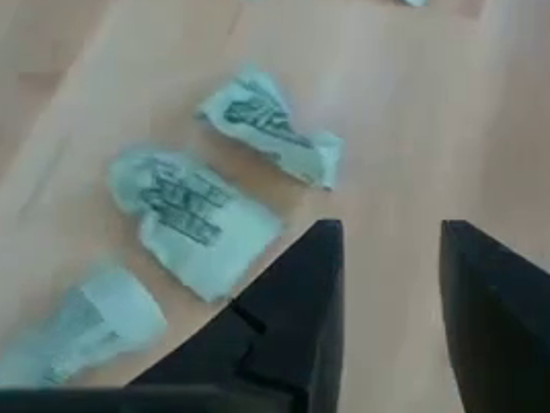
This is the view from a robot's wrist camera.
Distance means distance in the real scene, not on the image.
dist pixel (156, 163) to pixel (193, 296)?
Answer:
about 43 millimeters
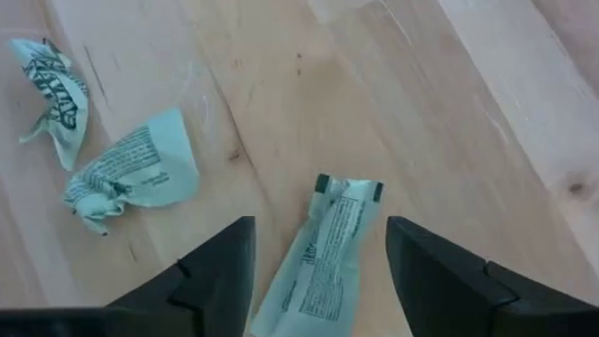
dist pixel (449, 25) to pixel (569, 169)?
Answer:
about 65 millimeters
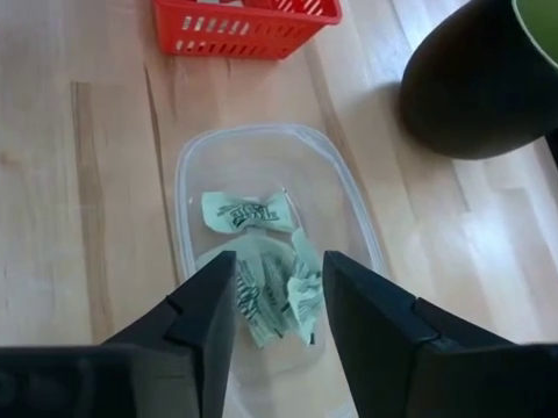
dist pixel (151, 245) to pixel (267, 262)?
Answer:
about 64 millimeters
